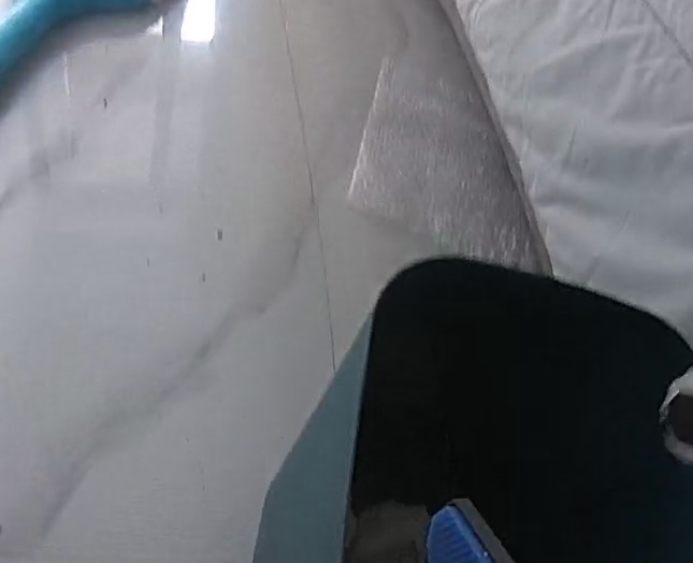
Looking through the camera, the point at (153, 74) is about 28.8 in away.
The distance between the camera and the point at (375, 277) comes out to 26.0 in.
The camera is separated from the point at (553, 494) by 17.4 in.
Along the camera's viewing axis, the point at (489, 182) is 31.0 in out.
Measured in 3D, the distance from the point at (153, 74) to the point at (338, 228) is 11.4 in.
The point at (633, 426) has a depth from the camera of 14.8 in.
